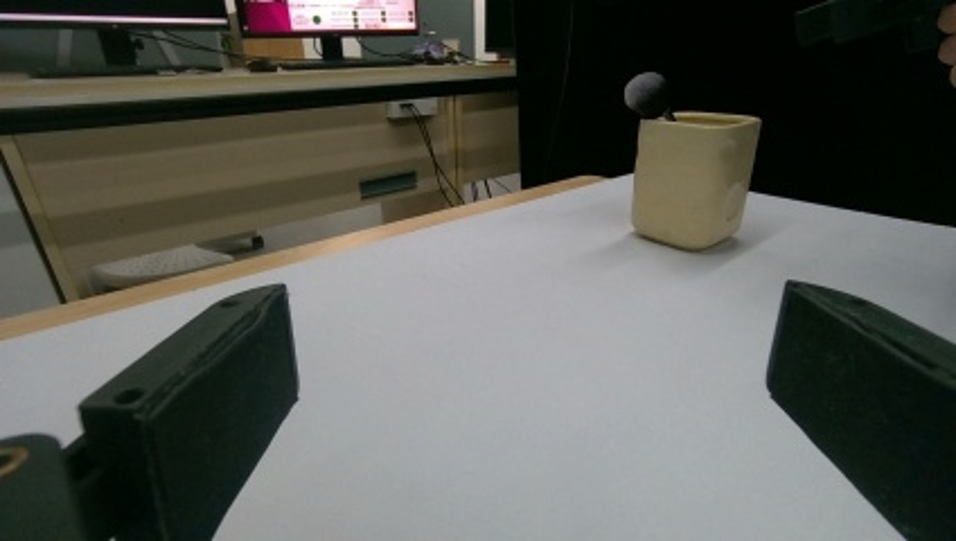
the depth at the holder at x=691, y=179?
1. 40.4cm 2. 19.7cm
1.

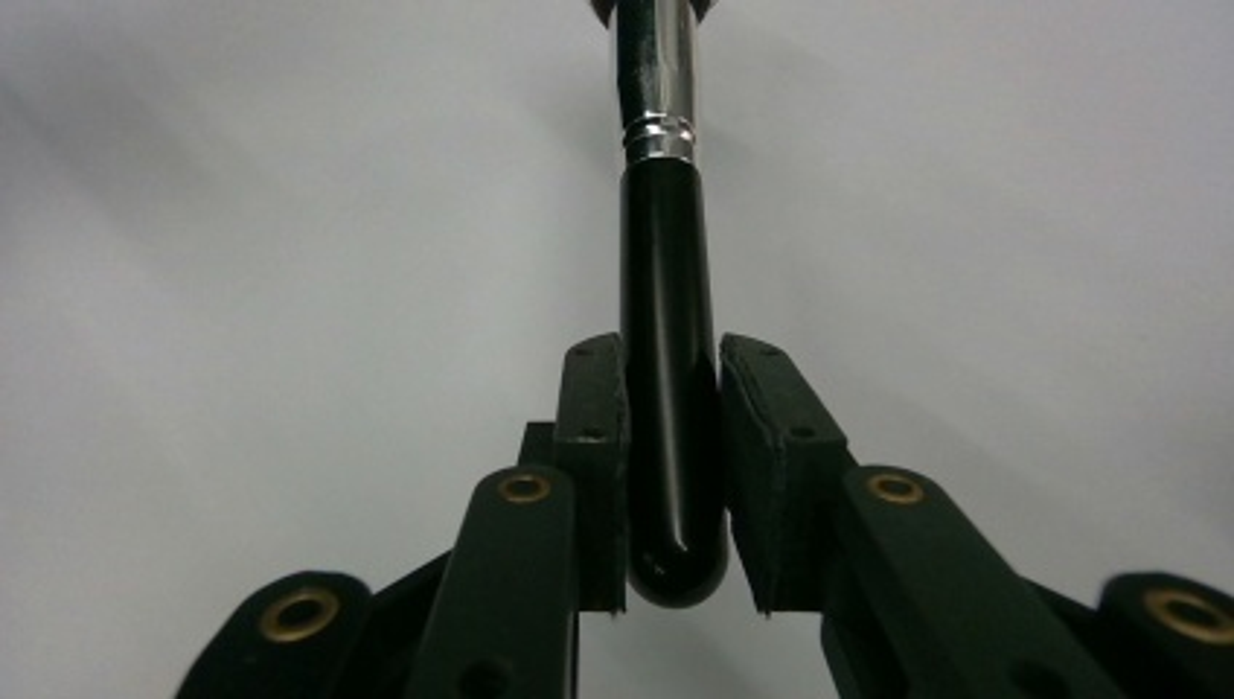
the depth at the black handle at x=670, y=362?
1. 14.3cm 2. 9.1cm 3. 22.4cm 4. 35.3cm
2.

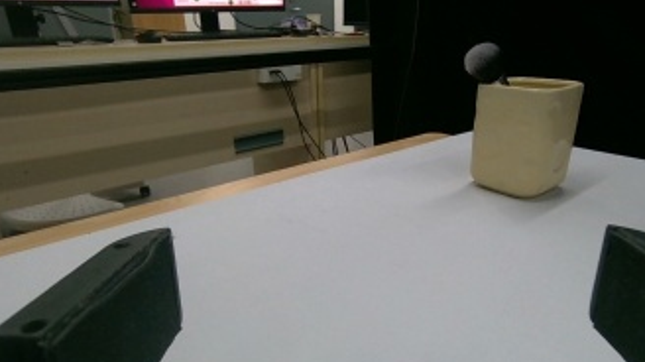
the depth at the cup at x=524, y=136?
1. 18.4cm 2. 40.4cm
2.

